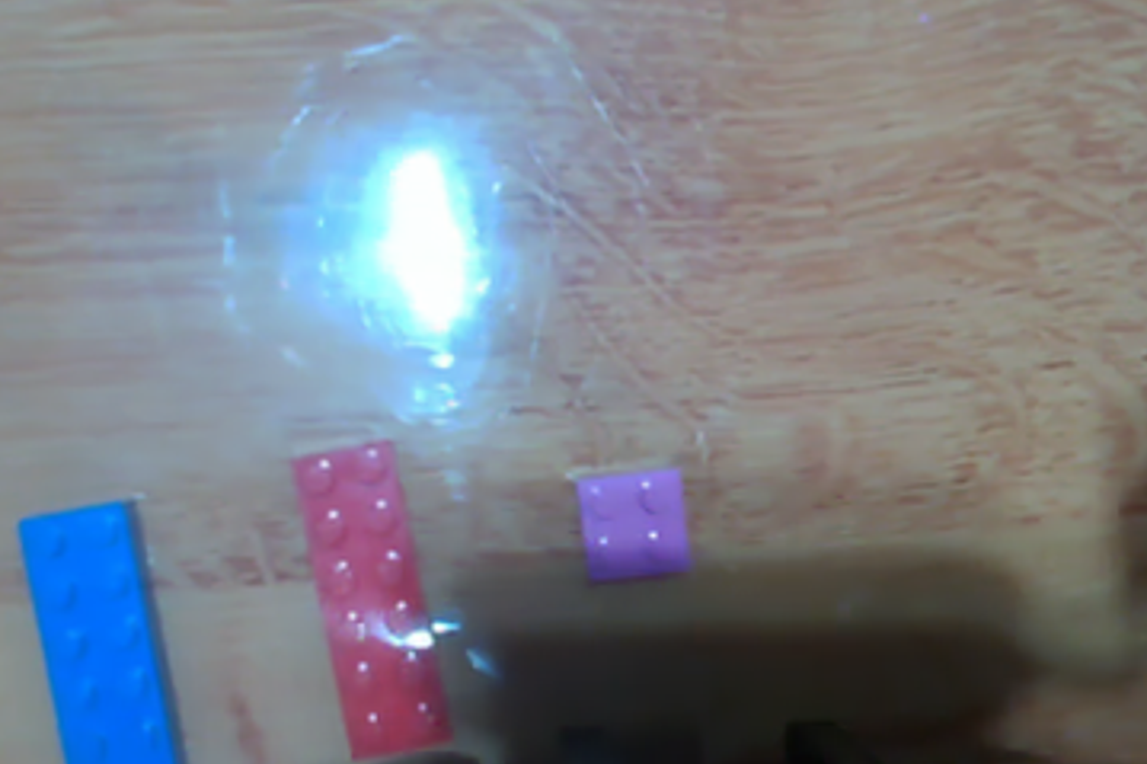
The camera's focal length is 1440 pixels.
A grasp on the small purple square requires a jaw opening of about 0.016 metres.
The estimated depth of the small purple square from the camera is 0.227 metres.
